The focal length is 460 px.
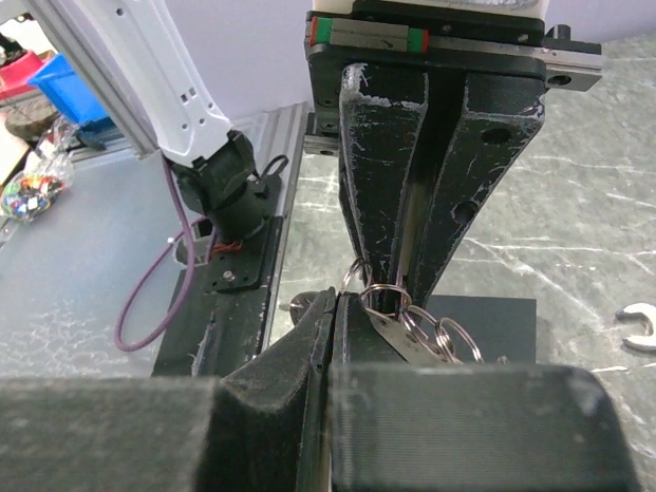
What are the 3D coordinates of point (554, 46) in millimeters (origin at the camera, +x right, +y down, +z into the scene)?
(60, -53, 117)

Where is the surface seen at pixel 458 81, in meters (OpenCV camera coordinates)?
(0.034, -0.042, 0.115)

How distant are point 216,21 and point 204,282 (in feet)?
1.345

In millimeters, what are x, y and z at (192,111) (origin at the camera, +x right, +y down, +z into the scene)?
(-130, -130, 449)

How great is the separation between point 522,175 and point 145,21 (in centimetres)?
41.4

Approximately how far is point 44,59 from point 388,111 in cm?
145.2

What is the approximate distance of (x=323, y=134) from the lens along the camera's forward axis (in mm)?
193

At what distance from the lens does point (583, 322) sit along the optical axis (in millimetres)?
381

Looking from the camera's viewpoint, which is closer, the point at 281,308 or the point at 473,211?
the point at 473,211

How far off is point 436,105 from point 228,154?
0.406m

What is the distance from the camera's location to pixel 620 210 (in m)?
0.445

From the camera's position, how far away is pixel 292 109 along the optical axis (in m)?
0.791

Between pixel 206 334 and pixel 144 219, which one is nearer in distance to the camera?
pixel 206 334

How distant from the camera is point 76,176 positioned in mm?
875

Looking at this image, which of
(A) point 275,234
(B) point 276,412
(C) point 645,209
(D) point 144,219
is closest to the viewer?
(B) point 276,412

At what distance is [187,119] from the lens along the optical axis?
45.0cm

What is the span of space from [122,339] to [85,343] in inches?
2.15

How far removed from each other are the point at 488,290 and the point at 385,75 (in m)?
0.362

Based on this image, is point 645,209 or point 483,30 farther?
point 645,209

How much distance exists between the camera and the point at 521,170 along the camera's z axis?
20.74 inches

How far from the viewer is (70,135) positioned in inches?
39.10

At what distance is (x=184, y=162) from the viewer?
0.475m

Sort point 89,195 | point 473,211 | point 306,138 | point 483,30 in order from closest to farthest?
point 483,30 < point 473,211 < point 306,138 < point 89,195
